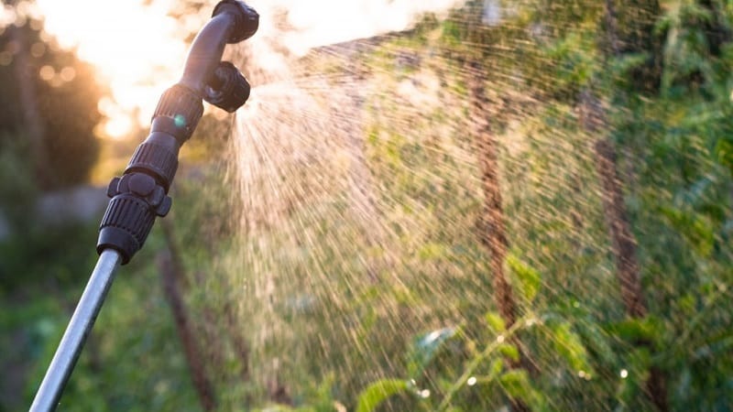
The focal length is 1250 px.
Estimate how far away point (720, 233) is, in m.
0.62
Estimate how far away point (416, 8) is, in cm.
69.7
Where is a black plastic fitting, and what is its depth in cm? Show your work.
Pixel: (227, 88)
Endpoints: (226, 61), (229, 112)
Apparent size = sqrt((229 - 226)**2 + (112 - 61)**2) = 51 px
True size ~ 2.3 cm
Depth = focal length * true size / apparent size = 1250 * 2.3 / 51 = 56.4 cm
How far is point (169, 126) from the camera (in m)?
0.54
